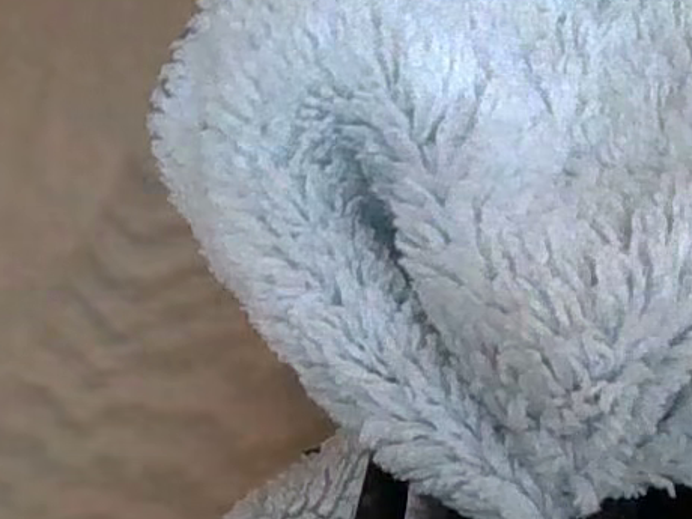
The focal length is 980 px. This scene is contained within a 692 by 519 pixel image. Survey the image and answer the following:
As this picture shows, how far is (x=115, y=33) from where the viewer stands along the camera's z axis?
8.74 inches

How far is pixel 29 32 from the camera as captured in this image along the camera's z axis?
0.219m

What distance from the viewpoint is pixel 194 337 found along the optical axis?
0.229 m

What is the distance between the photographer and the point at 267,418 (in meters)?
0.234

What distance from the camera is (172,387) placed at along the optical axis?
0.744 ft

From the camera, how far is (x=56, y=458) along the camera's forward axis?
21.9 centimetres

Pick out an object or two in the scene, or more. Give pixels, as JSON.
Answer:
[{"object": "cloth", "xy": [524, 215]}]

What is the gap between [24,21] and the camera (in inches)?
8.61
